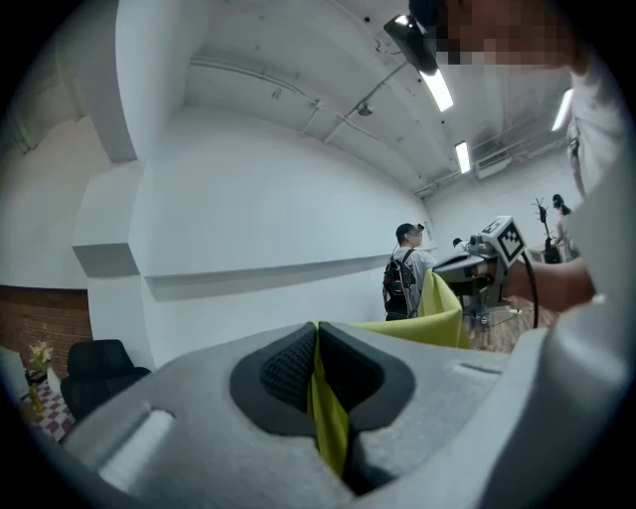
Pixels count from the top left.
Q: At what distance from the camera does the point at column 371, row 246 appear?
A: roughly 5.7 feet
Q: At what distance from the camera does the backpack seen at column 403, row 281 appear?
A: roughly 3.6 feet
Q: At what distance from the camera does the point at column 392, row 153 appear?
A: roughly 6.3 feet
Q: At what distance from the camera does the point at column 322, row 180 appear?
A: roughly 5.0 feet
